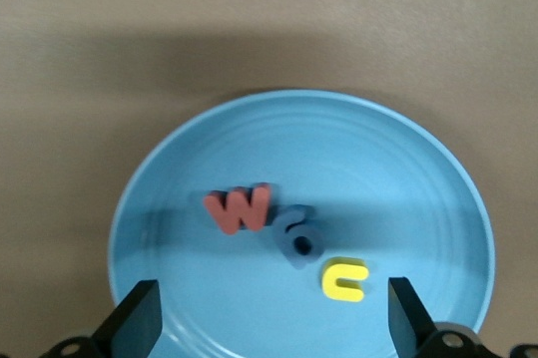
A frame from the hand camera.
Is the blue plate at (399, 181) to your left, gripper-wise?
Nope
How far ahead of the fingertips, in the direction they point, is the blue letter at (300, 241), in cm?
Approx. 4.6 cm
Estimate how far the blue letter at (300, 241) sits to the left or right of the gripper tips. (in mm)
11 mm right
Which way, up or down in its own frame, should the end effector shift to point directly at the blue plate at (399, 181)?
Up
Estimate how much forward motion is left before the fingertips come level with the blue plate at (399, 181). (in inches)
Approx. 1.7 in
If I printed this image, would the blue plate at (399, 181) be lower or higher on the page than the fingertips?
Higher
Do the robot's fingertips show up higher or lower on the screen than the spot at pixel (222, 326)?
Higher
